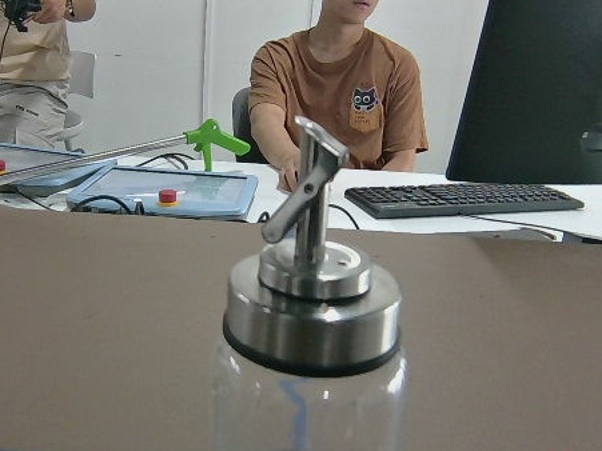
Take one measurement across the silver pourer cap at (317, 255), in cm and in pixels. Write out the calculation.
True size: about 4.1 cm
Edges: (262, 232), (398, 289)
Size in the image = sqrt((398 - 262)^2 + (289 - 232)^2) = 147 px
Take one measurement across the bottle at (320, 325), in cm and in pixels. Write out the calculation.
True size: about 4.8 cm
Edges: (223, 320), (397, 329)
Size in the image = sqrt((397 - 223)^2 + (329 - 320)^2) = 174 px
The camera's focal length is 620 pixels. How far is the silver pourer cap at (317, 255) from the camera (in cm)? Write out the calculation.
Depth = focal length * true size / size in the image = 620 * 4.1 / 147 = 17.3 cm
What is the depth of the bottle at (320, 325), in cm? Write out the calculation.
Depth = focal length * true size / size in the image = 620 * 4.8 / 174 = 17.1 cm
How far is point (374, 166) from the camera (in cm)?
166.7
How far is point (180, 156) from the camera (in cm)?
137.5
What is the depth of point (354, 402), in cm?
15.5
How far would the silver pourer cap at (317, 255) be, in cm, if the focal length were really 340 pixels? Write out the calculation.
Depth = focal length * true size / size in the image = 340 * 4.1 / 147 = 9.5 cm
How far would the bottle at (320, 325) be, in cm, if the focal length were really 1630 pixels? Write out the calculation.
Depth = focal length * true size / size in the image = 1630 * 4.8 / 174 = 45.0 cm
